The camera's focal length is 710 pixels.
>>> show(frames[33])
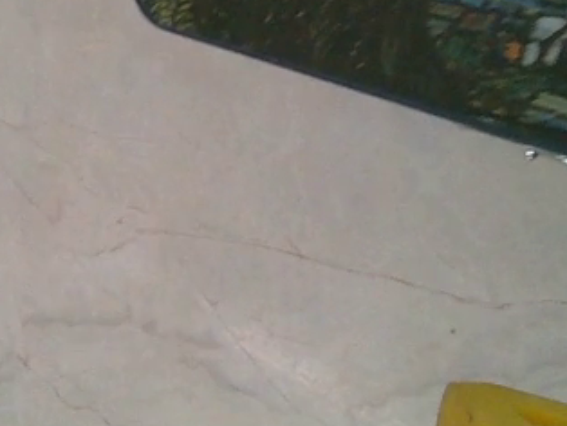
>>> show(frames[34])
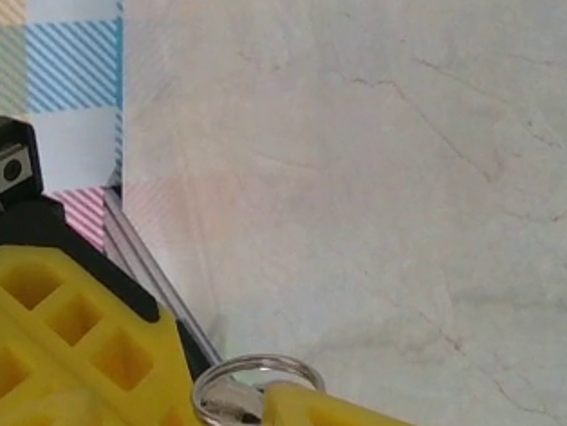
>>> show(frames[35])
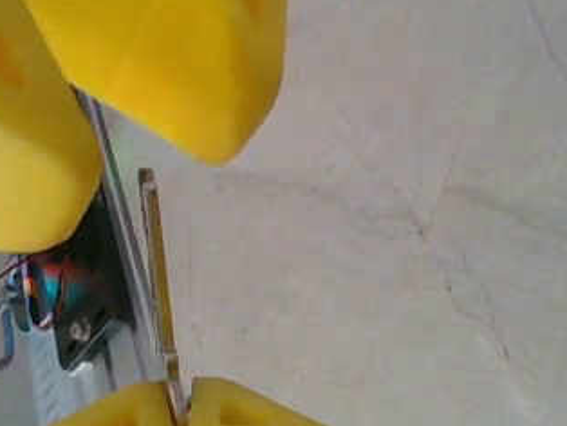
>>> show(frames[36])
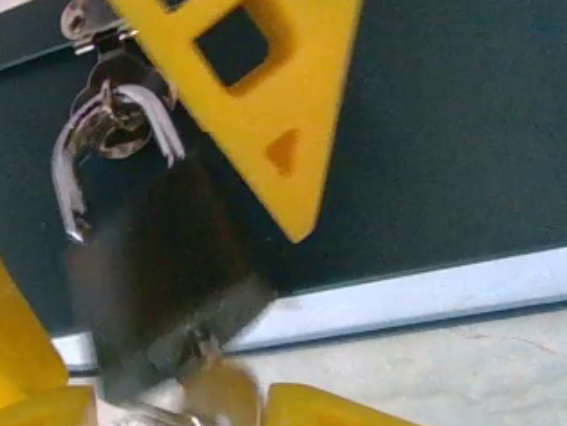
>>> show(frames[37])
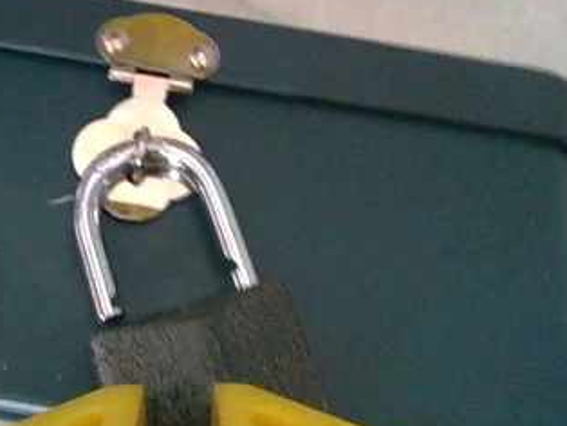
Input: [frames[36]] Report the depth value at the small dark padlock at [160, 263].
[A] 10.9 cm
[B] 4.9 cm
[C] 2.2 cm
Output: A
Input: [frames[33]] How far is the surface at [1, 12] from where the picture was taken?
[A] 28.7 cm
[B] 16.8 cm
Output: A
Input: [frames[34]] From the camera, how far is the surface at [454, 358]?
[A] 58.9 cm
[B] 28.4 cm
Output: B
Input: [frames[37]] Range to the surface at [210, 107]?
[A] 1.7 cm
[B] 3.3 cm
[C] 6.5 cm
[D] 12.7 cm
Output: D
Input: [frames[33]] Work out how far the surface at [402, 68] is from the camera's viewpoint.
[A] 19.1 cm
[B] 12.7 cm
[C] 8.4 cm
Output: B
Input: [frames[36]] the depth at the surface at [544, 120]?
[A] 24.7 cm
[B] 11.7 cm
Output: B
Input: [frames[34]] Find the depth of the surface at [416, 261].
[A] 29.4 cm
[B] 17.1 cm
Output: A
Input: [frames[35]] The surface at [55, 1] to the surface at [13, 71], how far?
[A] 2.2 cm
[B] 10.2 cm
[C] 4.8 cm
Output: C
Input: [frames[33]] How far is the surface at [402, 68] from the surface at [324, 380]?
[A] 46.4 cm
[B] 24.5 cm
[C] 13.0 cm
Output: C
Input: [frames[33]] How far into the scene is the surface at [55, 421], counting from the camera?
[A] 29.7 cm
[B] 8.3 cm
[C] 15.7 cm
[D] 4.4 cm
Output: A
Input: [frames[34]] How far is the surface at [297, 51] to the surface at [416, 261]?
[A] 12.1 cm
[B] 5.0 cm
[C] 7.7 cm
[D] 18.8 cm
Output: A
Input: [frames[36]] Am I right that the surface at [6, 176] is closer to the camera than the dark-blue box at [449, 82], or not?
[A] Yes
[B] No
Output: B
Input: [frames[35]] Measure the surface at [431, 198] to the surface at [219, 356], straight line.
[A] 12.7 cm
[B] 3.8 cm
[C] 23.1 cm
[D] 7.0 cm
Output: A
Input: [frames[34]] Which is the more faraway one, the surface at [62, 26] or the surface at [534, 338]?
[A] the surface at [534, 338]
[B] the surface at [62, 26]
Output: B
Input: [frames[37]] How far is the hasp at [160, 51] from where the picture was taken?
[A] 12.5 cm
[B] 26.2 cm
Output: A
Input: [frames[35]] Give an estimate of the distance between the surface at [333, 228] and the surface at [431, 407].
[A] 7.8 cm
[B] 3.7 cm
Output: A
